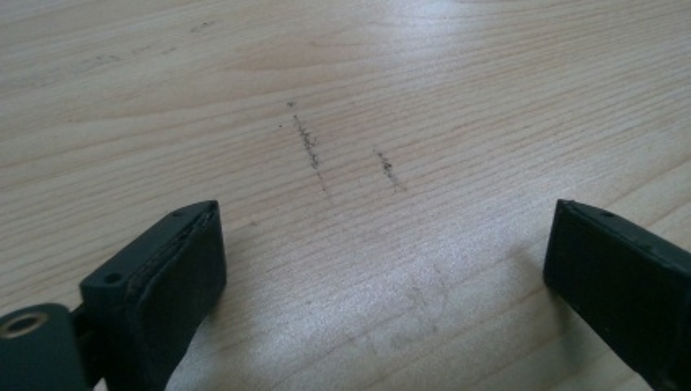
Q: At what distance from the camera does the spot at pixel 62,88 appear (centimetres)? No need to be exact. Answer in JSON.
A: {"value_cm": 13}
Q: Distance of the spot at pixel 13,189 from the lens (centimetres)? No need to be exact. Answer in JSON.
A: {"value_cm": 11}
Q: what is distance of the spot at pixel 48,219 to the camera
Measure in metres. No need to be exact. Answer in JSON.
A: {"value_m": 0.11}
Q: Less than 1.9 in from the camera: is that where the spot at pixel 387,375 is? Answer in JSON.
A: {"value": false}
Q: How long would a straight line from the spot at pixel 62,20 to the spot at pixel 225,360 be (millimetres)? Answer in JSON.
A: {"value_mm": 160}
